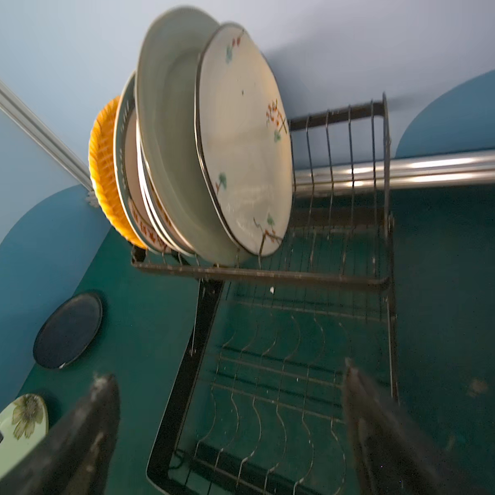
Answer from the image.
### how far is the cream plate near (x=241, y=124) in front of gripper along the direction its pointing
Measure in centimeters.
About 21.5 cm along the axis.

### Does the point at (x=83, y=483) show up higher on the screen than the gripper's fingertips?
No.

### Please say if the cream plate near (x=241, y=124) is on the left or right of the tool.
I'd say right.

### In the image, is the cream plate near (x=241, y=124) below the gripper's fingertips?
No.

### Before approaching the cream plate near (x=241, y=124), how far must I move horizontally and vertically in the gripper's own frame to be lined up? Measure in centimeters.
It's 2.1 cm right and 5.0 cm up in the gripper's frame.

